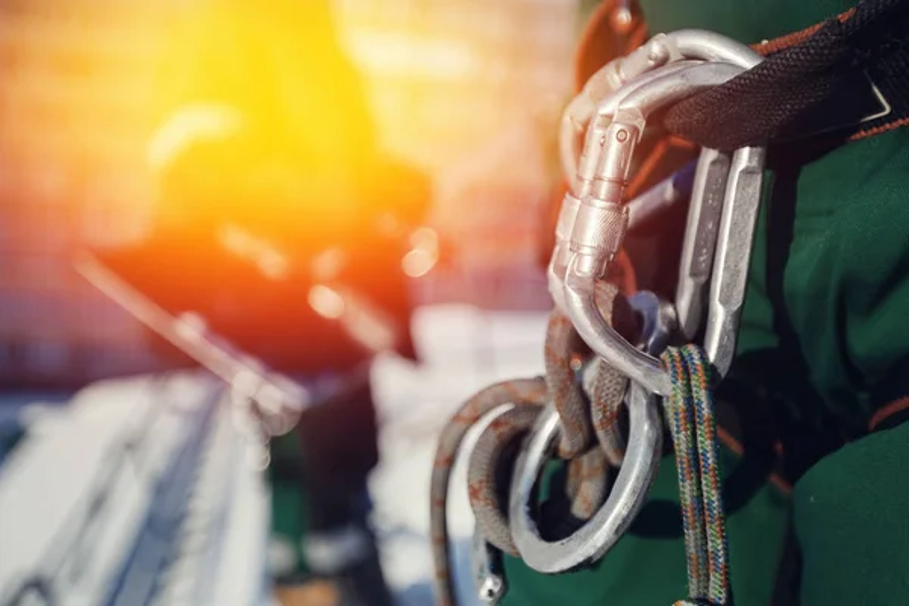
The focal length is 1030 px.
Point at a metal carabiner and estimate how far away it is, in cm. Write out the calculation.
Location: (614, 221)
Opposite edges: (596, 352), (653, 82)
Span in the image = sqrt((653 - 596)**2 + (352 - 82)**2) = 276 px
Real span ~ 8.9 cm
Distance from the camera = focal length * real span / span in the image = 1030 * 8.9 / 276 = 33.2 cm
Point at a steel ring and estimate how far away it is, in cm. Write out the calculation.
Location: (608, 512)
Opposite edges: (523, 558), (658, 396)
Span in the image = sqrt((658 - 523)**2 + (558 - 396)**2) = 211 px
Real span ~ 7.0 cm
Distance from the camera = focal length * real span / span in the image = 1030 * 7.0 / 211 = 34.2 cm
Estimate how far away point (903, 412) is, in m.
0.32
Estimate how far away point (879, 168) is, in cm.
32.2
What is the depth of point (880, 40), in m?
0.30
